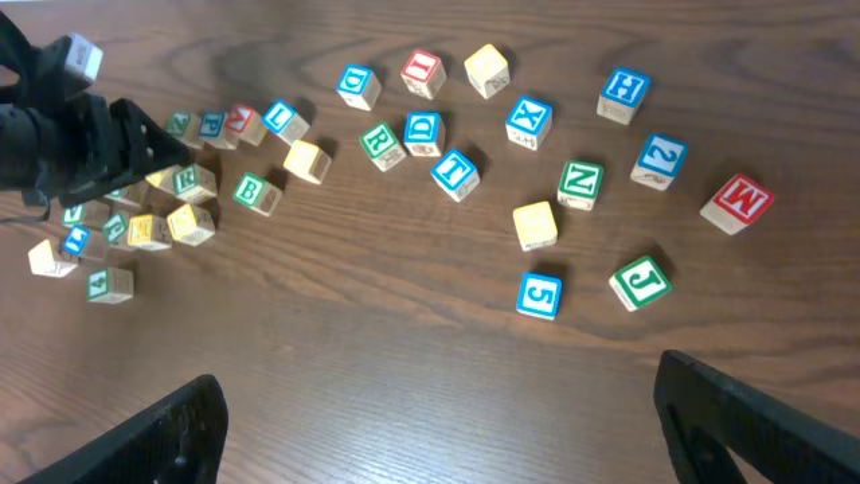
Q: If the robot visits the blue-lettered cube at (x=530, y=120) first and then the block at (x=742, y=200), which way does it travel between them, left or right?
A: right
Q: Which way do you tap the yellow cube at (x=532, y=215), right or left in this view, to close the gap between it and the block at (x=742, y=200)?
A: right
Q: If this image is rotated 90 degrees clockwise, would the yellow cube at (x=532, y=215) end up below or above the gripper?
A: below
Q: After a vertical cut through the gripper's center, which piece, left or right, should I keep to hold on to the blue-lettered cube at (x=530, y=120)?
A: right
